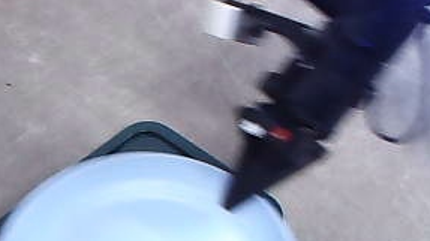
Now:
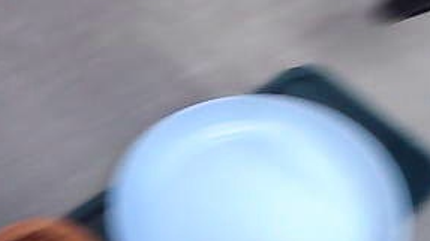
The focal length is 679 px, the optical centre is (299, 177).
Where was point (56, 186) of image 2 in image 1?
out of view
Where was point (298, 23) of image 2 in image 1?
[135, 82]
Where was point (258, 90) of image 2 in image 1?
[96, 150]
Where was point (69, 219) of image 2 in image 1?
out of view
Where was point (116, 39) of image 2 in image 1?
out of view
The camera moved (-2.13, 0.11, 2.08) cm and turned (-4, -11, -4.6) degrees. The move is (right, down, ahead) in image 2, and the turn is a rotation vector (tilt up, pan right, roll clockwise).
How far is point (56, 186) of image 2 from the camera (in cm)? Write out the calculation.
In image 1: out of view, so can't triangulate
Estimated depth ≈ 50.9 cm
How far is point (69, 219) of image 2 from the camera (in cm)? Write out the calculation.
In image 1: out of view, so can't triangulate
Estimated depth ≈ 48.8 cm
